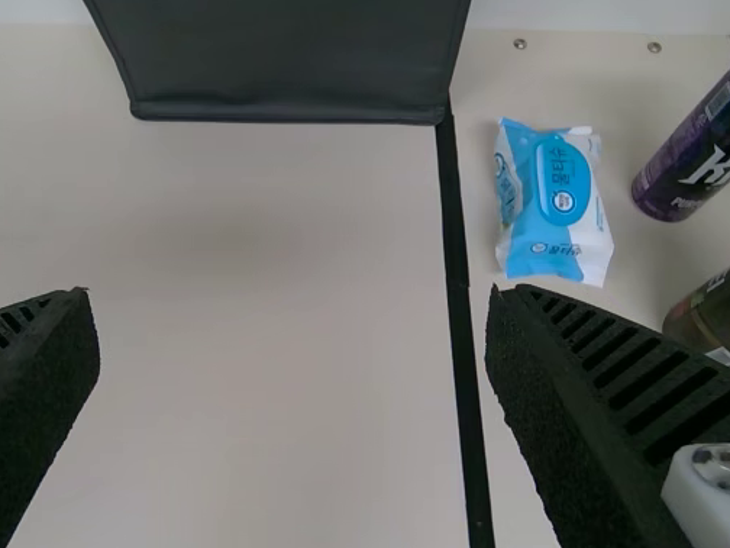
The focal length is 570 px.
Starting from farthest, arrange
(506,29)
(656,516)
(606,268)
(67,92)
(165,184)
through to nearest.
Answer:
1. (506,29)
2. (67,92)
3. (165,184)
4. (606,268)
5. (656,516)

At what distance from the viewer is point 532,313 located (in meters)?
0.102

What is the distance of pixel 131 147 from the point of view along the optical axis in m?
0.513

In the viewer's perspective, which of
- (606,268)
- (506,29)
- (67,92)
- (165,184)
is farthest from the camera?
(506,29)

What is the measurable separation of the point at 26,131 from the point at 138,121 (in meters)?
0.105

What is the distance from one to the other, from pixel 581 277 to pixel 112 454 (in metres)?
0.386

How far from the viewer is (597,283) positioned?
0.471 m

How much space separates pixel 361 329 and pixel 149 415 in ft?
0.570

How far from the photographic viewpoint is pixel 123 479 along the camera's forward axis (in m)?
0.399

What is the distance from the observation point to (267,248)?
0.480 metres

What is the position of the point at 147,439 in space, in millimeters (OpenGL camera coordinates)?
(-160, -122, -410)

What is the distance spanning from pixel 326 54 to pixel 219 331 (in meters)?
0.243

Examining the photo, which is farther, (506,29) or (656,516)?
(506,29)

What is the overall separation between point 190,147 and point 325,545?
0.355 m

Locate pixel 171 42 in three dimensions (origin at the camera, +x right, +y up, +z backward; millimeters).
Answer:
(-158, 189, -453)

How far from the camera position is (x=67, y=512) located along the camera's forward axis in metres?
0.387

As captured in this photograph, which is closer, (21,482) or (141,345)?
(21,482)

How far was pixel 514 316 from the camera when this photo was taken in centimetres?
10.2

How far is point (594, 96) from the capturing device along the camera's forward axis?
57.3cm

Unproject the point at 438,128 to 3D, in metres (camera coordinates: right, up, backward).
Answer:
(0.069, 0.139, -0.544)

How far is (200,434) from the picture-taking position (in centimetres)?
41.5

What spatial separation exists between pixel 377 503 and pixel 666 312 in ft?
0.933

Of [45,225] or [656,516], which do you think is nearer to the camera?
[656,516]
